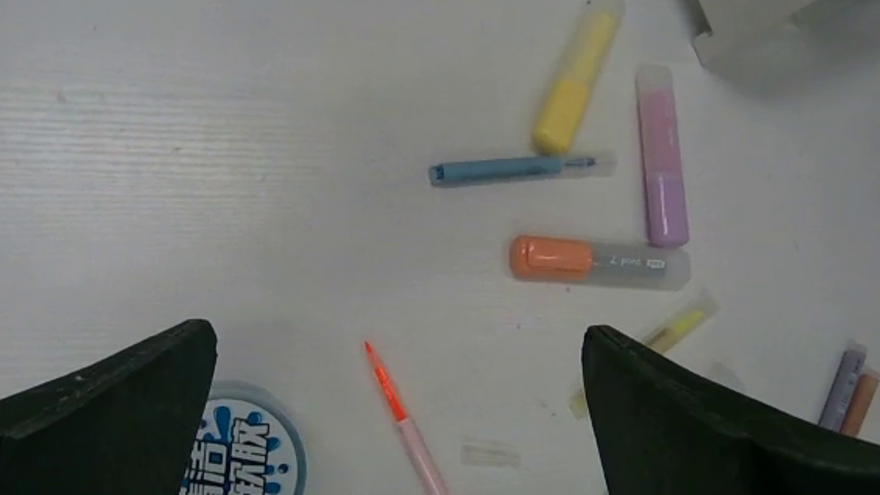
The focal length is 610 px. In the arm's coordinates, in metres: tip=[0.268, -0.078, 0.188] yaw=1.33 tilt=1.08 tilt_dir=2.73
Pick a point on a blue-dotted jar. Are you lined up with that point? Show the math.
Blue-dotted jar: pixel (237, 481)
Spot straight below the gripper: (304, 351)
Offset right in the picture ~ -0.032 m
Offset up in the picture ~ -0.052 m
Picture right, in the arm's axes = (cos(yaw), sin(yaw)) = (cos(1.33), sin(1.33)) = (0.238, 0.971)
Picture up, in the arm's axes = (-sin(yaw), cos(yaw)) = (-0.971, 0.238)
Move = offset right * picture right + offset up * picture up = -0.032 * (0.238, 0.971) + (-0.052) * (-0.971, 0.238) = (0.043, -0.043) m
Goal = tip + move = (0.268, -0.078) + (0.043, -0.043) = (0.311, -0.121) m
Length of the move = sqrt(0.043**2 + (-0.043)**2) = 0.061 m
Lined up (within 0.02 m)? 0.061 >= 0.02, so no
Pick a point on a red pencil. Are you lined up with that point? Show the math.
Red pencil: pixel (421, 455)
Spot straight below the gripper: (304, 351)
Offset right in the picture ~ 0.063 m
Offset up in the picture ~ -0.054 m
Picture right, in the arm's axes = (cos(yaw), sin(yaw)) = (cos(1.33), sin(1.33)) = (0.238, 0.971)
Picture up, in the arm's axes = (-sin(yaw), cos(yaw)) = (-0.971, 0.238)
Move = offset right * picture right + offset up * picture up = 0.063 * (0.238, 0.971) + (-0.054) * (-0.971, 0.238) = (0.067, 0.048) m
Goal = tip + move = (0.268, -0.078) + (0.067, 0.048) = (0.335, -0.030) m
Length of the move = sqrt(0.067**2 + 0.048**2) = 0.082 m
Lined up (within 0.02 m)? 0.082 >= 0.02, so no
